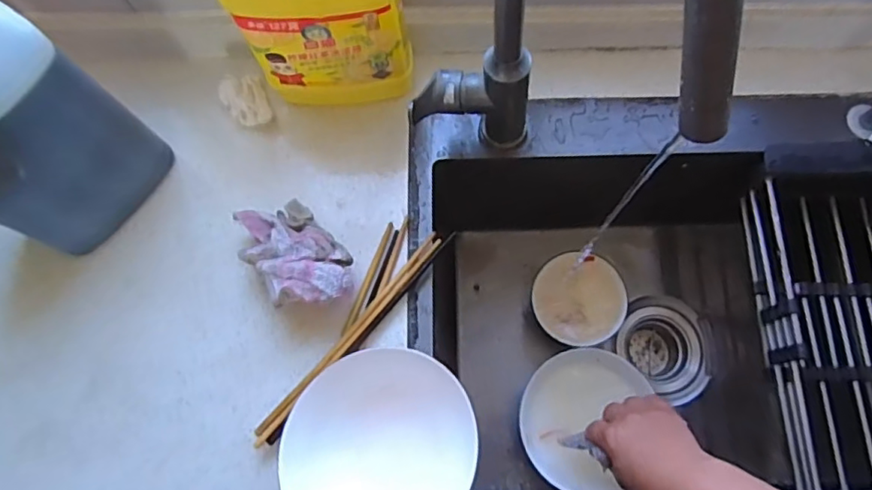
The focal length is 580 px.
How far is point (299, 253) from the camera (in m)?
0.50
